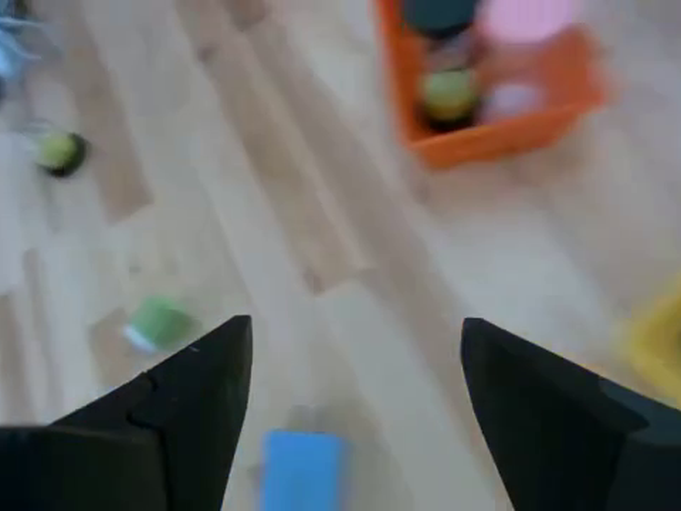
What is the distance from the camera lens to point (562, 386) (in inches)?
2.89

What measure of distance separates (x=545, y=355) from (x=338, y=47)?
360mm

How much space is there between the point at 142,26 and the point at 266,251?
0.30 meters

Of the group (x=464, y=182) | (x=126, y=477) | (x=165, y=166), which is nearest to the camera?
(x=126, y=477)

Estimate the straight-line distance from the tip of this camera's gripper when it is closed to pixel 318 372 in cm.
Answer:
20.0

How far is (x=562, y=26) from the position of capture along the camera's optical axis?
8.94 inches

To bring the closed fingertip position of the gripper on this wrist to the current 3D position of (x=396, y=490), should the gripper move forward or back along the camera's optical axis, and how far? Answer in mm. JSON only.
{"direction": "forward", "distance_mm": 157}

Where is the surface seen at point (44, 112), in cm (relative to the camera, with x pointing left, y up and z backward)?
(30.1, 14.5, -45.1)

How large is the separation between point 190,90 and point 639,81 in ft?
1.14

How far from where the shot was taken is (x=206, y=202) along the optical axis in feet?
1.20

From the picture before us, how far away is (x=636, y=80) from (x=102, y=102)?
1.455ft

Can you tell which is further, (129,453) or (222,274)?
(222,274)

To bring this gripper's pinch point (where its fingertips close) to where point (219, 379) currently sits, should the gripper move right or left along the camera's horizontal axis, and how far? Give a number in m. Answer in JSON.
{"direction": "left", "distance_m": 0.025}

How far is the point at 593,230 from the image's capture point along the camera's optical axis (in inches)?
11.43

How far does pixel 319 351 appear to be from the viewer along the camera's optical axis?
304 millimetres

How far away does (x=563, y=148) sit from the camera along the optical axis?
313 mm

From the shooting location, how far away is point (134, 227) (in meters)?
0.38

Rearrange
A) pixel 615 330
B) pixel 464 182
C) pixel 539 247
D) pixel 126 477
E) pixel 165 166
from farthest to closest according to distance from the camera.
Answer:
pixel 165 166 > pixel 464 182 > pixel 539 247 > pixel 615 330 > pixel 126 477

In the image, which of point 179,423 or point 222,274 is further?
point 222,274

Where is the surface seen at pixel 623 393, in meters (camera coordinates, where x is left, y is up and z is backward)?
(-0.042, -0.021, -0.071)

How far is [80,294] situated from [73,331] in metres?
0.03

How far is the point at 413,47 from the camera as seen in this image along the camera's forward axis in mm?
354

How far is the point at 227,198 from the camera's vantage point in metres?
0.36

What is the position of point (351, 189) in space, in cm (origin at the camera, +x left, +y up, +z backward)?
(-0.7, 4.8, -34.0)

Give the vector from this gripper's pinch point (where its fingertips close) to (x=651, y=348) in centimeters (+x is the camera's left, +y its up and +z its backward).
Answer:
(-14.3, -2.5, -11.6)

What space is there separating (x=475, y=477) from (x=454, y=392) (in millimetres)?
47

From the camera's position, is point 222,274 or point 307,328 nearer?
point 307,328
